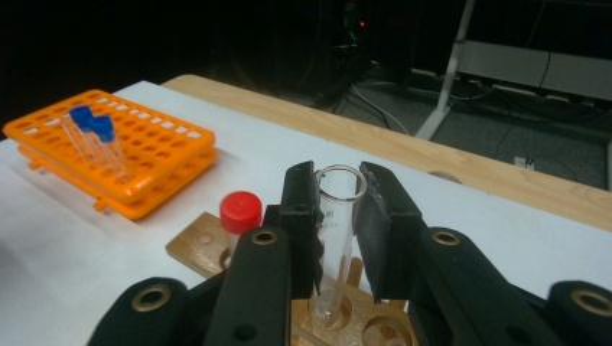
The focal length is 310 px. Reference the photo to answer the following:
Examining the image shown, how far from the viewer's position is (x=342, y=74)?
1853 mm

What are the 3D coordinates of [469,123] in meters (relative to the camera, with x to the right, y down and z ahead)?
(0.846, -0.254, 1.608)

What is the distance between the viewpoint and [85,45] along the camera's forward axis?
1.120m

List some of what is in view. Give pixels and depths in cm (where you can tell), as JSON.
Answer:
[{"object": "clear uncapped test tube", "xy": [332, 238]}, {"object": "wooden rack", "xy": [195, 250], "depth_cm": 19.0}, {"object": "red-capped tube", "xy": [240, 212], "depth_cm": 15.0}]

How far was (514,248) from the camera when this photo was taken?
285 millimetres

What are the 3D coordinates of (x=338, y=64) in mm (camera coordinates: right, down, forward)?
(188, -616, 1779)

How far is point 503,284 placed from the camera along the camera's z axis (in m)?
0.055

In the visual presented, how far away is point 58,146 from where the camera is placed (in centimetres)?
35.0

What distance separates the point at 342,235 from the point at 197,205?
0.281 metres

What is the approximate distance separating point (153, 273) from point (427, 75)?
217.6cm

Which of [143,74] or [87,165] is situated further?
[143,74]

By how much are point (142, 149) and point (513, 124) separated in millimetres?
1765

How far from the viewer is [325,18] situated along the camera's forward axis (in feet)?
4.621

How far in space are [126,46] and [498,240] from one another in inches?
56.61

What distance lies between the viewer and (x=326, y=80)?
1.611 meters

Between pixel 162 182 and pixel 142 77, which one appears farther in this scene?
pixel 142 77

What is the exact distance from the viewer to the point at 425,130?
152.0cm

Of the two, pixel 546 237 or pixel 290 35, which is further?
pixel 290 35
